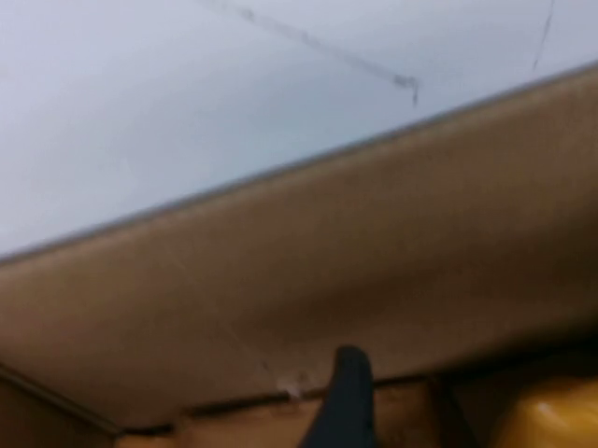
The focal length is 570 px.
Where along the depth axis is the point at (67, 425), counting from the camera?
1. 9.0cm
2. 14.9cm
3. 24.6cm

3. 24.6cm

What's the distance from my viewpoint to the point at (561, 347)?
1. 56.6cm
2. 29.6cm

2. 29.6cm

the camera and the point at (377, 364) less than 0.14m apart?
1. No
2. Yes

1. No

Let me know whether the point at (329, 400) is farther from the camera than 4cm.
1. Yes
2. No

1. Yes

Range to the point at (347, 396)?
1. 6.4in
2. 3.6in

2. 3.6in

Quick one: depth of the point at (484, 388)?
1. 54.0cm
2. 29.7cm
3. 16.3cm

2. 29.7cm

